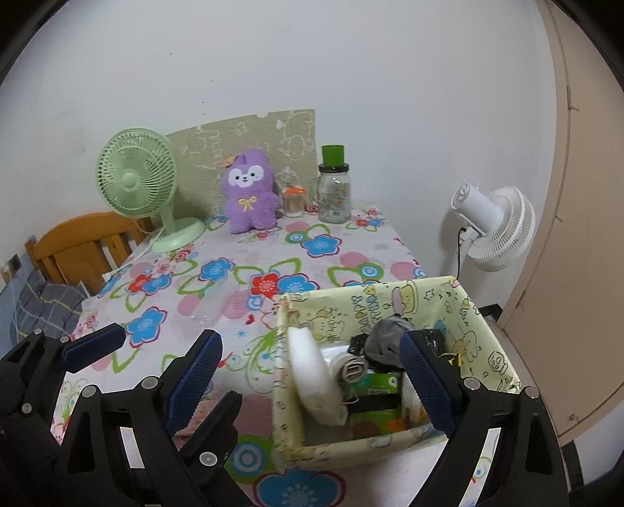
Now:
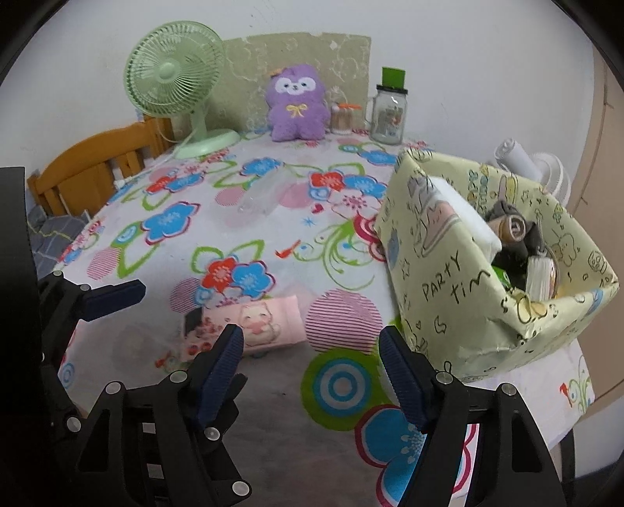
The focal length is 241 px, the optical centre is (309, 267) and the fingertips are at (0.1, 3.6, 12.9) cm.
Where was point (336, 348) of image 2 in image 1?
[246, 434]
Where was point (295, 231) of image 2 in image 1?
[230, 342]
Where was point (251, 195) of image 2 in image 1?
[203, 306]
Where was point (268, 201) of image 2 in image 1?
[214, 313]
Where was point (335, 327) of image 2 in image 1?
[246, 421]
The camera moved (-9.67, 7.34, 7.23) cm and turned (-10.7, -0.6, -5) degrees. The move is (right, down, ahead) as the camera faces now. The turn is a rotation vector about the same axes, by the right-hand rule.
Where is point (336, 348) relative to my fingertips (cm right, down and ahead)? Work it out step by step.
Same point in image 1: (246, 434)
Lens distortion: too large to triangulate
Depth ≈ 15.9 cm
Right of the camera ≈ 1.9 cm
Down from the camera ≈ 5.6 cm
Offset = (right, down, depth) − fingertips = (1.9, 5.6, 15.9) − (0.1, 3.6, 12.9) = (1.8, 2.0, 3.0) cm
Between the fingers? no
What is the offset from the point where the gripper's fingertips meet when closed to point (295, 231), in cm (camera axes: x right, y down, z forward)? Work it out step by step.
Same point in image 1: (230, 342)
Lens distortion: too large to triangulate
Depth ≈ 24.9 cm
Right of the camera = (x − centre x) × depth / focal length = (295 − 309) × 24.9 / 241 = -1.4 cm
Down from the camera = (y − centre y) × depth / focal length = (231 − 267) × 24.9 / 241 = -3.7 cm
Offset = (right, down, depth) − fingertips = (-1.4, -3.7, 24.9) − (0.1, 3.6, 12.9) = (-1.5, -7.3, 12.0) cm
Between the fingers? no
